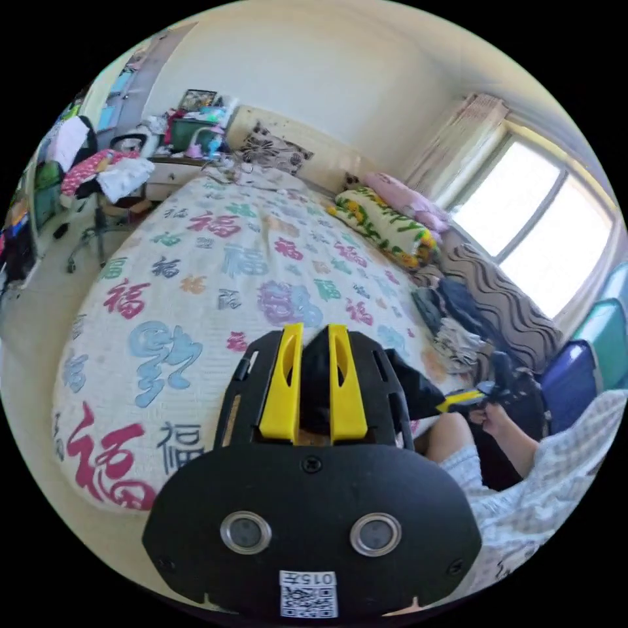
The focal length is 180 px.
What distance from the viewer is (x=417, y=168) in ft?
4.900

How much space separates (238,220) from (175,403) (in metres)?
0.736

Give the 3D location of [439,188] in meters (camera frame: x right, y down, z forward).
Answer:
(1.273, -1.362, 1.340)

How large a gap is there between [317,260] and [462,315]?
75.5 centimetres

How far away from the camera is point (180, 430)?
0.224m

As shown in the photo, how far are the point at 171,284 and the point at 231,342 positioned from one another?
233 mm

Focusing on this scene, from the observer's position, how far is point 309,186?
5.422 ft

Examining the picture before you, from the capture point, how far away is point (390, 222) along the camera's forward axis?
3.997ft

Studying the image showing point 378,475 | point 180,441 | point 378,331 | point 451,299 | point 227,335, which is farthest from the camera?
point 451,299

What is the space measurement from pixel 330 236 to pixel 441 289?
0.720 metres

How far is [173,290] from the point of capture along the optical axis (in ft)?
1.229

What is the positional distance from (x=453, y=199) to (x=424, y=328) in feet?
5.491

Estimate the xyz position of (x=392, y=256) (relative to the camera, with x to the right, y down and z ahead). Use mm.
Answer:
(599, -499, 1310)

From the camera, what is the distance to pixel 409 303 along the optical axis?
98.4 cm

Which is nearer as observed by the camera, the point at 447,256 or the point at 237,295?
the point at 237,295

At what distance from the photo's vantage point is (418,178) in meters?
1.490

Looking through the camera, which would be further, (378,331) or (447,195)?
(447,195)

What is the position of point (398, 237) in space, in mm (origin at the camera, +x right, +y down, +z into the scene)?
(604, -610, 1195)

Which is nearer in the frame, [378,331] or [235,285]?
[235,285]

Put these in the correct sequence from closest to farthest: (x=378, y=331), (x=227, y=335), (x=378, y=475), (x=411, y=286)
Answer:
(x=378, y=475) < (x=227, y=335) < (x=378, y=331) < (x=411, y=286)

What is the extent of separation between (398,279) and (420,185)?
136.1cm

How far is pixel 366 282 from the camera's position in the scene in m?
0.846

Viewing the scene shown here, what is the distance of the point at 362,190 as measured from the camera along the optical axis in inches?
56.42
